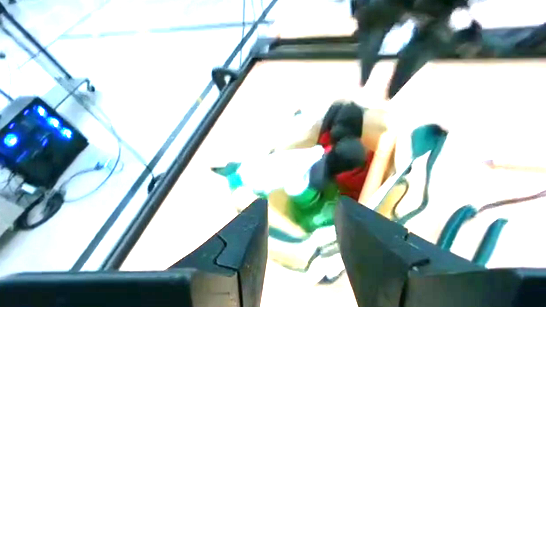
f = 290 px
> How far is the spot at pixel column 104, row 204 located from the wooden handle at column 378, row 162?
74.3 in
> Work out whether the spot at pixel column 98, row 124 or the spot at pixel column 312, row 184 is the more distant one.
the spot at pixel column 98, row 124
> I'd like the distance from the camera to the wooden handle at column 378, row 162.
11.1 in
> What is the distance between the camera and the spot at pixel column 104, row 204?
68.9 in
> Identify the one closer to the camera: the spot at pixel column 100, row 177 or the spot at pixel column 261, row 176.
the spot at pixel column 261, row 176
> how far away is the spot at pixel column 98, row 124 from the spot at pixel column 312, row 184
101.7 in
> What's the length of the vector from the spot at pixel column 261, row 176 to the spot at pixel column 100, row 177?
79.7 in
